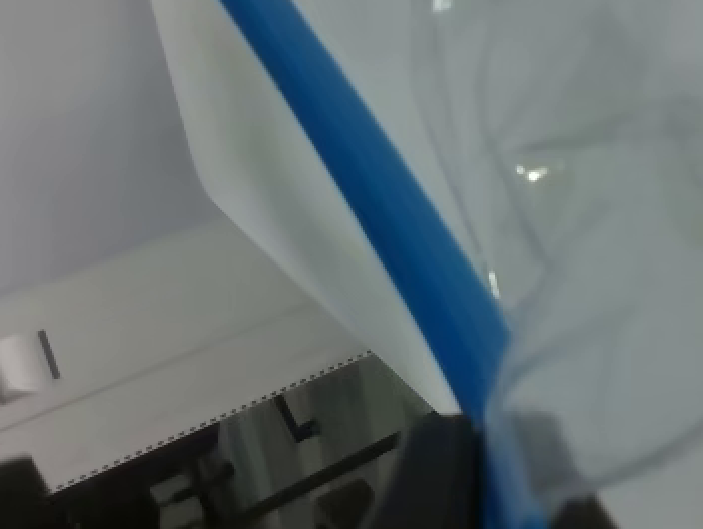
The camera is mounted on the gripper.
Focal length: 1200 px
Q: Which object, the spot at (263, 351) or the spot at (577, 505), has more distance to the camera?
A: the spot at (263, 351)
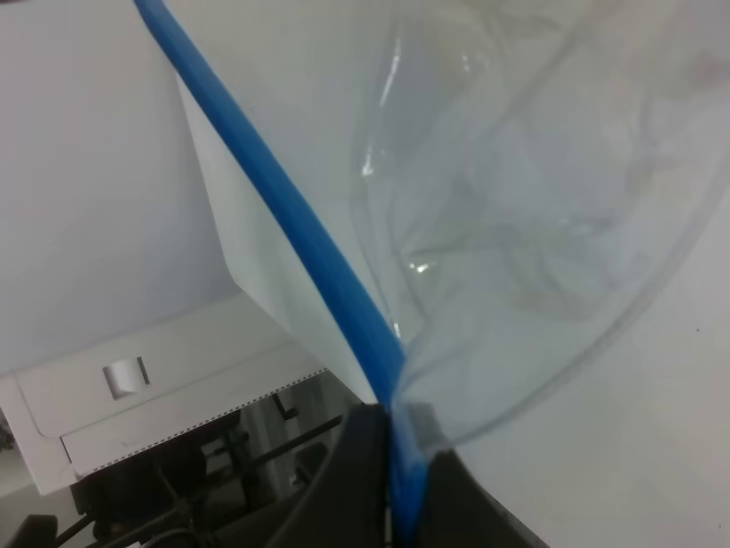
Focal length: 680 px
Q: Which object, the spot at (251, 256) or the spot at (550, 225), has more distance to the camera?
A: the spot at (251, 256)
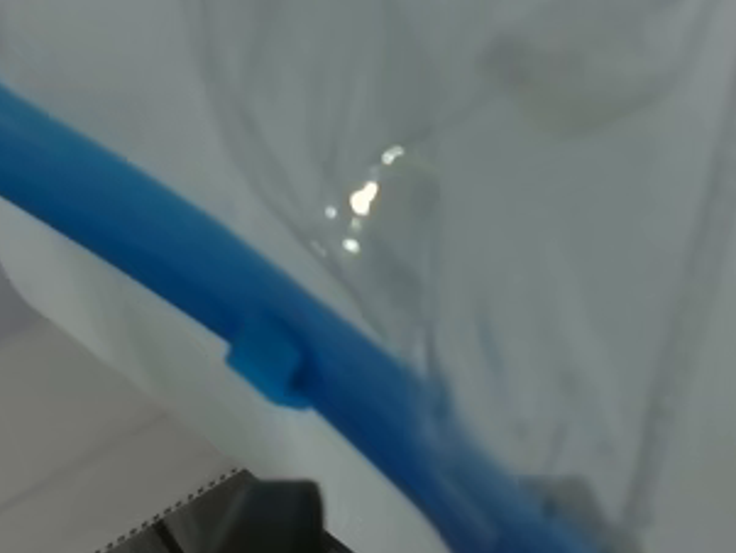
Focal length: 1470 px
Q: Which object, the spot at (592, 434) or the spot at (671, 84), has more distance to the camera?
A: the spot at (592, 434)
